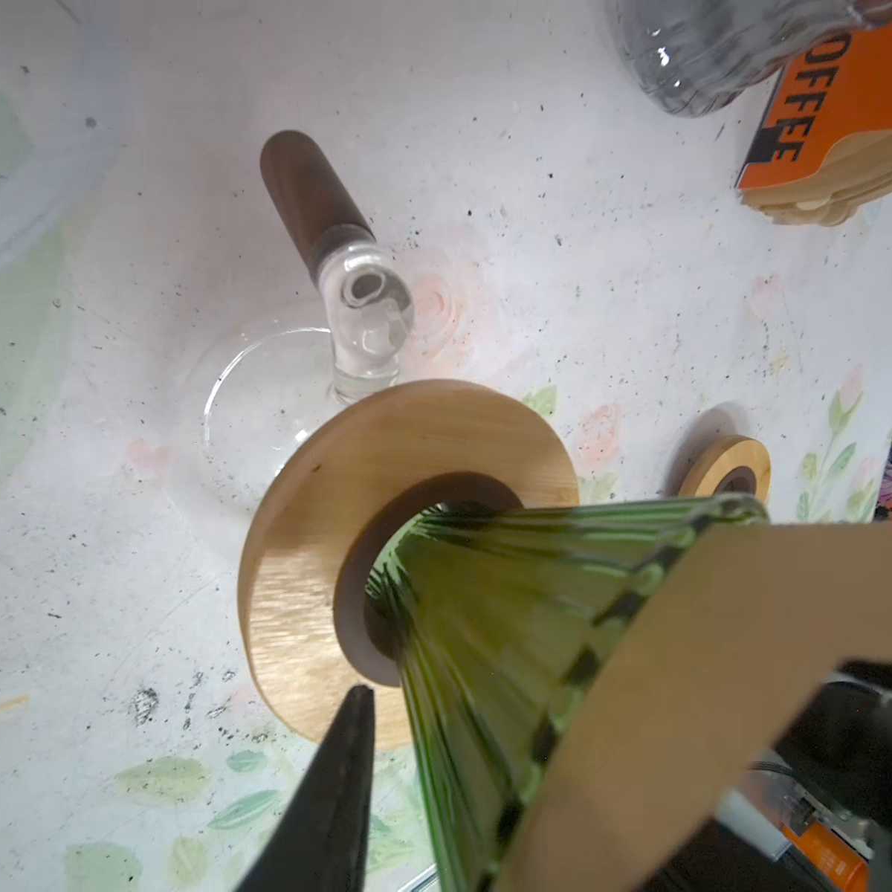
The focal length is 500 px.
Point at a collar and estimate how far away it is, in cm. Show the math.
Position in the image: (304, 540)
Edge pixels: (271, 710), (497, 391)
Size in pixels = √((497 − 271)² + (710 − 391)²) = 391 px
True size ≈ 9.1 cm
Distance = focal length × true size / size in pixels = 500 × 9.1 / 391 = 11.6 cm
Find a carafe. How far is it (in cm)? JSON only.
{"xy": [240, 401], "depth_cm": 21.6}
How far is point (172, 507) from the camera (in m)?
0.215
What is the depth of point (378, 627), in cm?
13.2
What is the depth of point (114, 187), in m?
0.176
